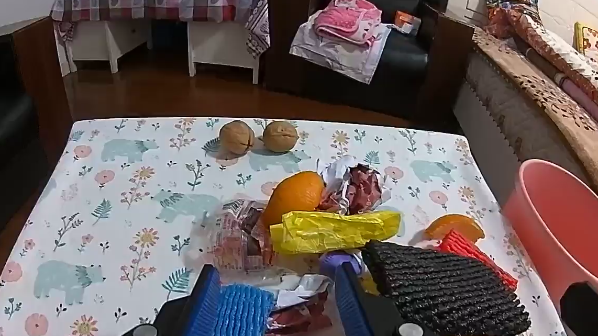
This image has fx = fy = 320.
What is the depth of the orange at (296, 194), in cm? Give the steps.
Physical size ≈ 5.0 cm
Endpoints: (266, 206), (324, 184)
Size in the image = sqrt((324 - 266)^2 + (206 - 184)^2) = 62 px
Depth = focal length * physical size / size in the image = 320 * 5.0 / 62 = 25.8 cm
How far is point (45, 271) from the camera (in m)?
0.210
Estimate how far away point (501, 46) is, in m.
1.103
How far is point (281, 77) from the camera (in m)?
1.455
